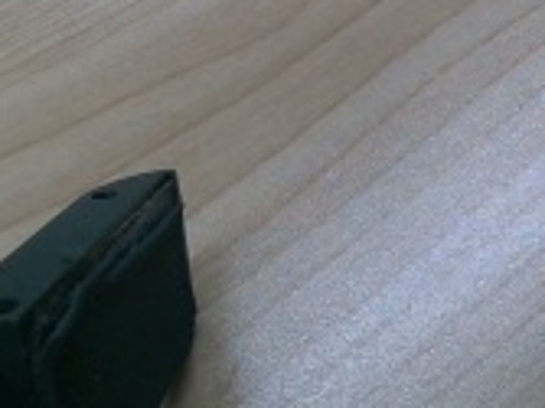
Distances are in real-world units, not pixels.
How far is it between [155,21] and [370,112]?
0.143 ft

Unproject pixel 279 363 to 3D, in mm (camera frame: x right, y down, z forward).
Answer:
(1, 23, 105)

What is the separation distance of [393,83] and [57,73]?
0.191 ft

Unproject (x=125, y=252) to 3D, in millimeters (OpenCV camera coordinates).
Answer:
(-14, 5, 75)

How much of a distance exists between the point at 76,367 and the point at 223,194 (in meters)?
0.055

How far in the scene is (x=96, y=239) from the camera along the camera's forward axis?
7.2cm

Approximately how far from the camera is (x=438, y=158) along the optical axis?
0.115m

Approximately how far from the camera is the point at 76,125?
0.128m

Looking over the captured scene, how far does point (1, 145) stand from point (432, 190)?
7.2 centimetres

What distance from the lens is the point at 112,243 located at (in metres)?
0.073

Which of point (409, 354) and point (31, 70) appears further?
point (31, 70)

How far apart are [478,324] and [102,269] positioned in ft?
0.186

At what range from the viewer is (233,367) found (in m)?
0.106

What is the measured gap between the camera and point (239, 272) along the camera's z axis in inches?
4.42

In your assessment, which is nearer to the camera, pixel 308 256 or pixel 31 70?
pixel 308 256

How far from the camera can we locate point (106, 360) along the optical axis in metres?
0.071

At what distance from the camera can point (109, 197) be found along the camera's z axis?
8.1cm

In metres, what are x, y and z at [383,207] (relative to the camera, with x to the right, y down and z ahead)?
(0.018, 0.001, 0.113)

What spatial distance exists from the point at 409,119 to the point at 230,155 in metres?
0.030

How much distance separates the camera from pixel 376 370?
10.2cm
